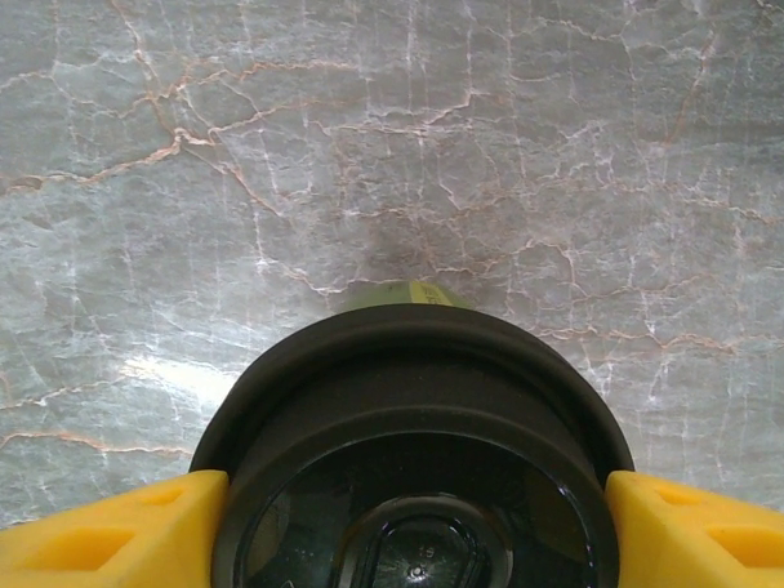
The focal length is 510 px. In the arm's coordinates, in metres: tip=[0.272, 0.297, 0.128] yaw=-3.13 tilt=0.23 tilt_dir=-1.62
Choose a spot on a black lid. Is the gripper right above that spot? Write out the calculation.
Black lid: at (413, 426)
Going straight down, the gripper lands at: (419, 494)
Offset right in the image ~ -0.002 m
Offset up in the image ~ 0.021 m
Image right, in the arm's axes = (cos(yaw), sin(yaw)) = (cos(-3.13), sin(-3.13)) = (-1.000, -0.012)
Image up, in the arm's axes = (-sin(yaw), cos(yaw)) = (0.012, -1.000)
Move = offset right * image right + offset up * image up = -0.002 * (-1.000, -0.012) + 0.021 * (0.012, -1.000) = (0.002, -0.021) m
New position = tip + move = (0.272, 0.297) + (0.002, -0.021) = (0.274, 0.276) m
Length of the move = sqrt(0.002**2 + (-0.021)**2) = 0.021 m
Lined up (within 0.02 m)? 0.021 >= 0.02, so no
